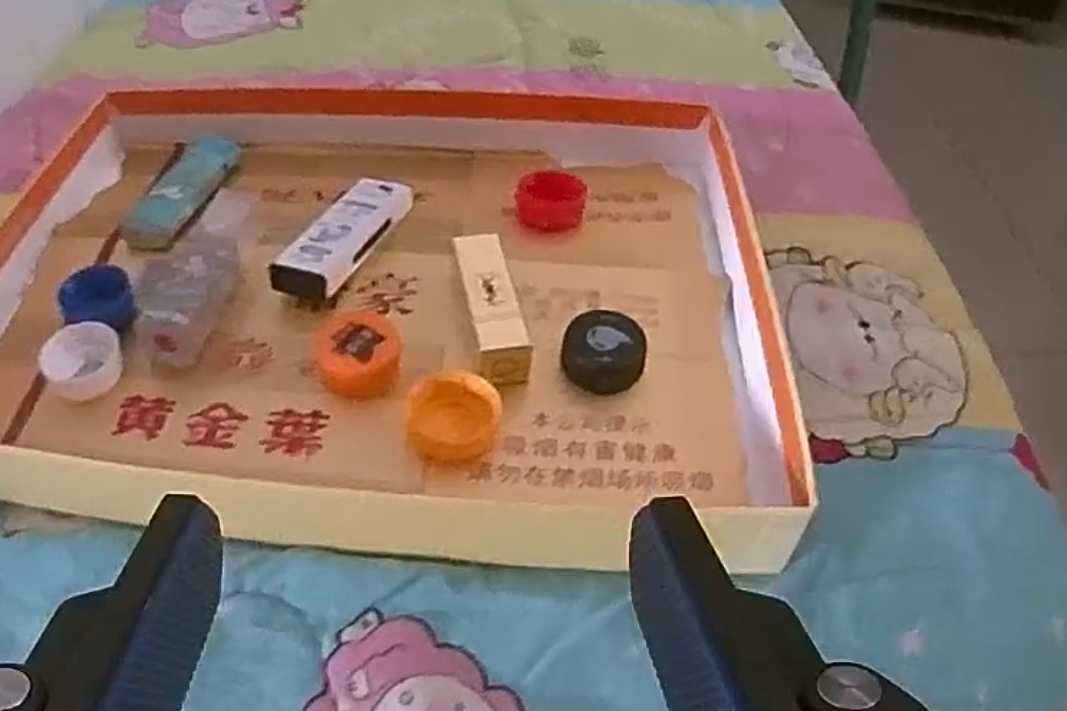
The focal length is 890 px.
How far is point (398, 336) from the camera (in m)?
0.30
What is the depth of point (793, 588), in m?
0.24
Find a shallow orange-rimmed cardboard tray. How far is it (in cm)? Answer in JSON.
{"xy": [244, 430], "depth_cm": 29.1}
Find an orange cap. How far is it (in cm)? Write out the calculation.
Location: (356, 352)
Endpoints: (358, 310), (358, 398)
Apparent span = 398 − 310 = 88 px
Physical span ≈ 3.1 cm
Depth = focal length × physical span / apparent span = 890 × 3.1 / 88 = 31.4 cm
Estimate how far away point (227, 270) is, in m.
0.33
